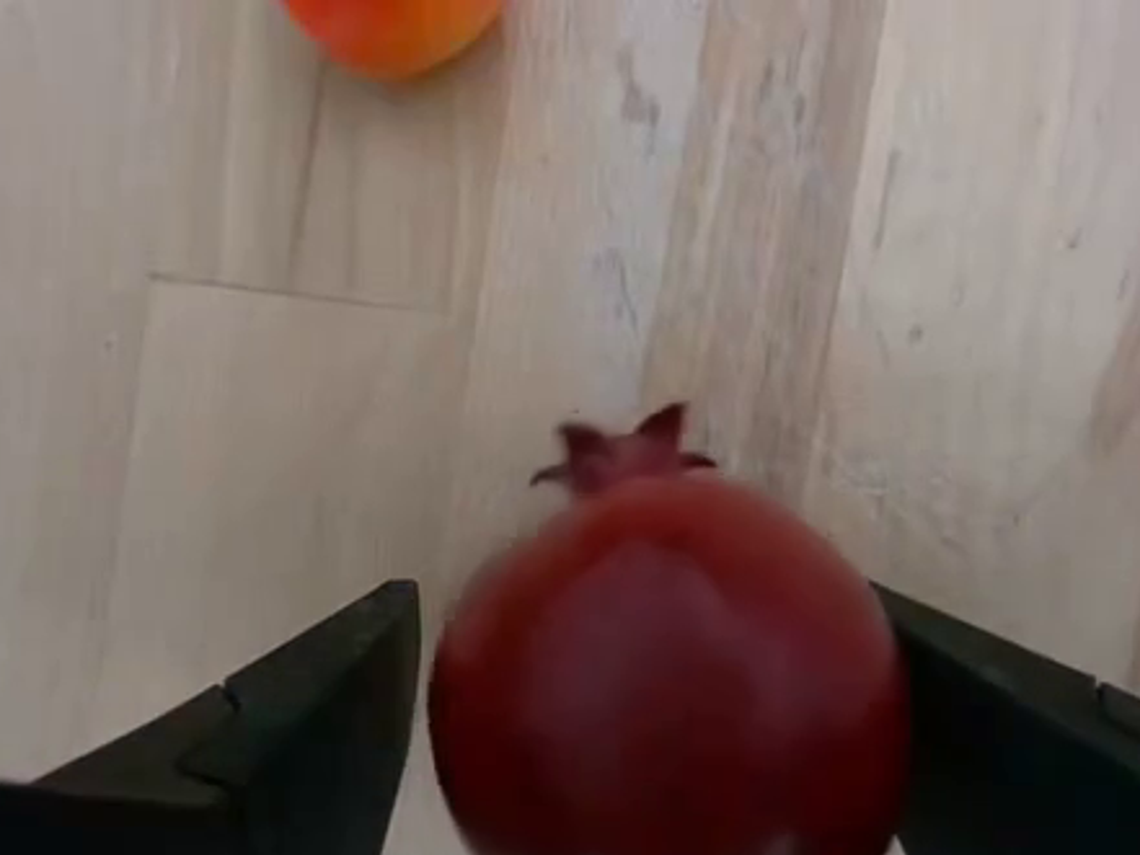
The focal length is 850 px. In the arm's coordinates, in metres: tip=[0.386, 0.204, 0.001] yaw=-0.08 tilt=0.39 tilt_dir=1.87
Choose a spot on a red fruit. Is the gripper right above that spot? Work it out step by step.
Red fruit: pixel (668, 685)
Going straight down, the gripper lands at: (624, 615)
Error right in the picture ≈ 0.006 m
Error up in the picture ≈ -0.001 m
Picture right, in the arm's axes = (cos(yaw), sin(yaw)) = (cos(-0.08), sin(-0.08)) = (0.997, -0.080)
Picture up, in the arm's axes = (-sin(yaw), cos(yaw)) = (0.080, 0.997)
Move = error right × picture right + error up × picture up = 0.006 × (0.997, -0.080) + (-0.001) × (0.080, 0.997) = (0.006, -0.001) m
New position = tip + move = (0.386, 0.204) + (0.006, -0.001) = (0.392, 0.203) m
Distance to move = √(0.006² + (-0.001)²) = 0.006 m
Lined up (within 0.02 m)? 0.006 < 0.02, so yes
